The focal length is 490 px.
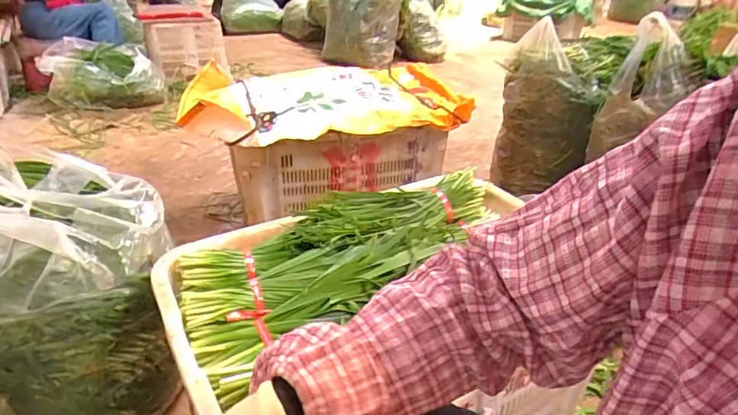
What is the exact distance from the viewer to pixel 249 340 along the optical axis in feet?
2.115

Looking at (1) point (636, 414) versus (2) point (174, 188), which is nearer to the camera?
(1) point (636, 414)

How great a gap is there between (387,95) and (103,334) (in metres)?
0.924

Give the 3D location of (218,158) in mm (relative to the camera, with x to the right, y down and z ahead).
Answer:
(-573, -187, 1865)

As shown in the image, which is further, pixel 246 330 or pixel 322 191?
pixel 322 191

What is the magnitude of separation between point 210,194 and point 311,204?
1.583 ft

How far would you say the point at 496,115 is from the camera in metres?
2.340

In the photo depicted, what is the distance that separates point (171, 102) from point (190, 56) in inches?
13.05

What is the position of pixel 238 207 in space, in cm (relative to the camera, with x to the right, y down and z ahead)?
(-41.4, -0.1, 155.3)

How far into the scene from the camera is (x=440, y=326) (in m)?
0.337

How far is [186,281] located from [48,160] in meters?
0.453

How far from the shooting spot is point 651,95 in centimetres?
113.9

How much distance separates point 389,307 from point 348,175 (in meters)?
1.017

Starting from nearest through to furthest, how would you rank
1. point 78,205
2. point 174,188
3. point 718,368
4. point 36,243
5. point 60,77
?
point 718,368 < point 36,243 < point 78,205 < point 174,188 < point 60,77

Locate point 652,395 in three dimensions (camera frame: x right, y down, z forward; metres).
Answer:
(0.158, 0.105, 0.273)

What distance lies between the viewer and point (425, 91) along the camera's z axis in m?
1.522

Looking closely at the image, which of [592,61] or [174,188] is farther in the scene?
[174,188]

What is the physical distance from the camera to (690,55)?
1.116 metres

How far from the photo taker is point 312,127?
1236mm

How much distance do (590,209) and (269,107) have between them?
1.295m

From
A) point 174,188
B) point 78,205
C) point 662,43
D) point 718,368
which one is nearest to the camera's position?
point 718,368

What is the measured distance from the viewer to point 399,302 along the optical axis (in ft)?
1.147

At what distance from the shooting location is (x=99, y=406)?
0.831m
